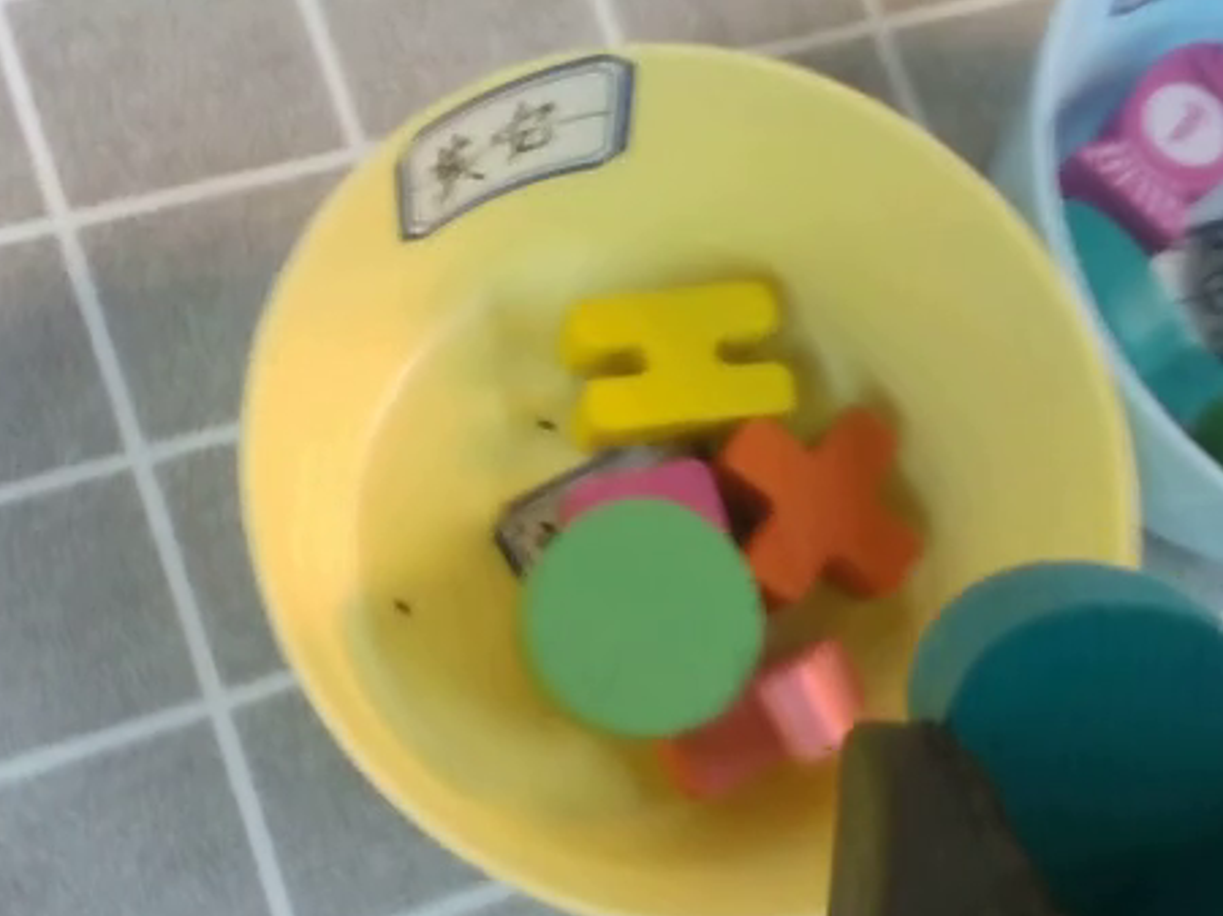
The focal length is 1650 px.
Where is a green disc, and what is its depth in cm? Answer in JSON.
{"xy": [640, 599], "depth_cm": 23.3}
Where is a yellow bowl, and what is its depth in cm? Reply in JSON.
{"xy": [403, 392], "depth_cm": 25.0}
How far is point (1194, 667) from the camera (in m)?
0.115
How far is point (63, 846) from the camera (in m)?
0.230
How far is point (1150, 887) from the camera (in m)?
0.118
